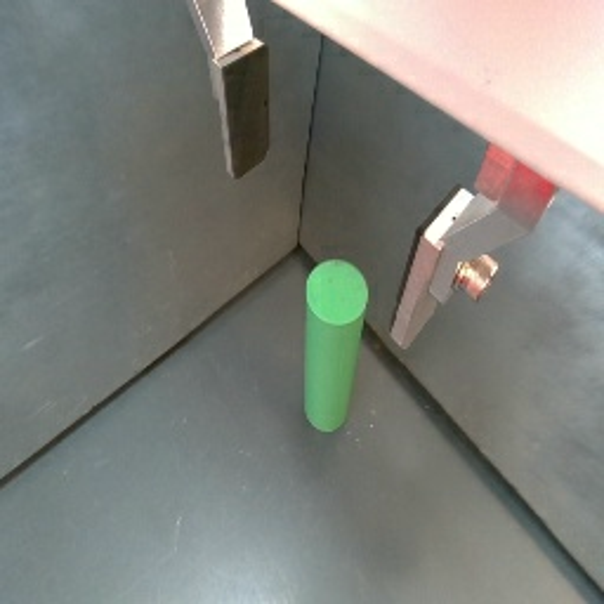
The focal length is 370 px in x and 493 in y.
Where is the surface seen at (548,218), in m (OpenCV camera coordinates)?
(0.160, -0.041, 0.231)

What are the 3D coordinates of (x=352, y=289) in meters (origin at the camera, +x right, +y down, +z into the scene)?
(0.030, -0.006, 0.195)

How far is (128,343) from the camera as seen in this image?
0.274 m

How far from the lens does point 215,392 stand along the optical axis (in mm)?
280

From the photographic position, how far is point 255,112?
0.134 m

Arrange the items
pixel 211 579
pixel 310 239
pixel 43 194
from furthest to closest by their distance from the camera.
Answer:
1. pixel 310 239
2. pixel 43 194
3. pixel 211 579

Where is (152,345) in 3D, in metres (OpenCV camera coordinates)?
(-0.109, 0.024, 0.282)

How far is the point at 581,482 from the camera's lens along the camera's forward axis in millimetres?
215

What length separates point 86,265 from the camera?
0.848 ft

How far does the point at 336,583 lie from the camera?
22.1 centimetres

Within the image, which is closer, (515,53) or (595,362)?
(515,53)

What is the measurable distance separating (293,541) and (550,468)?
162 millimetres

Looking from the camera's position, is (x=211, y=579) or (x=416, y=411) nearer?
(x=211, y=579)

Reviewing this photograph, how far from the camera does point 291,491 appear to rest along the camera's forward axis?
9.70 inches

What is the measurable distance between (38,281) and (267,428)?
0.567ft

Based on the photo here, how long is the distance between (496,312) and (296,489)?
0.160 meters

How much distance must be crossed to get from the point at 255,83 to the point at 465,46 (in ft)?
0.261

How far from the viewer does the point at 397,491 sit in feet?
0.805

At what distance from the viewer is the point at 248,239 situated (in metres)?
0.314

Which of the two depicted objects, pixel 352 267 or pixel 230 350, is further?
pixel 230 350

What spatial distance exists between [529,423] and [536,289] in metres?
0.064

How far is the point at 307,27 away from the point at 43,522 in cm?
35.4

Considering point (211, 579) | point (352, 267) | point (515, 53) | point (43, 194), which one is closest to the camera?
point (515, 53)
